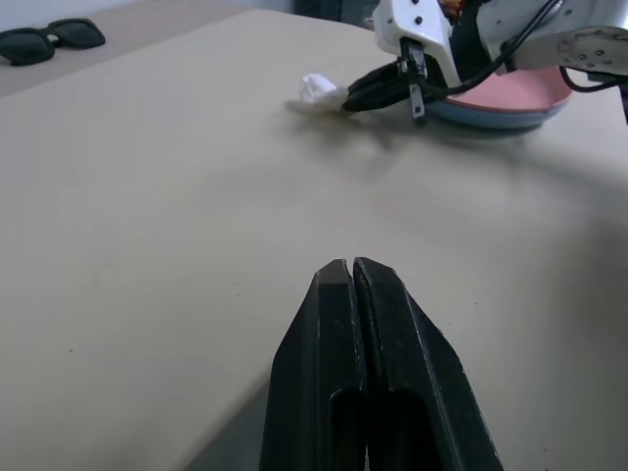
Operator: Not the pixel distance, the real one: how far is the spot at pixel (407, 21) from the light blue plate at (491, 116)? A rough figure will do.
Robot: 14 centimeters
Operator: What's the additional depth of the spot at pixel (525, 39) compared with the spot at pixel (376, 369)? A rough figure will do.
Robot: 23 centimeters
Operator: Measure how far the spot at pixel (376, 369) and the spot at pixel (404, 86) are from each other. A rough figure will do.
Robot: 32 centimeters
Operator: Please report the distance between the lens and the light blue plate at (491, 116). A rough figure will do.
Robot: 37 centimeters
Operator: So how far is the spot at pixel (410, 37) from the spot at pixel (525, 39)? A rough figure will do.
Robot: 9 centimeters
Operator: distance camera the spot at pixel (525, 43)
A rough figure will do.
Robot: 29 centimeters
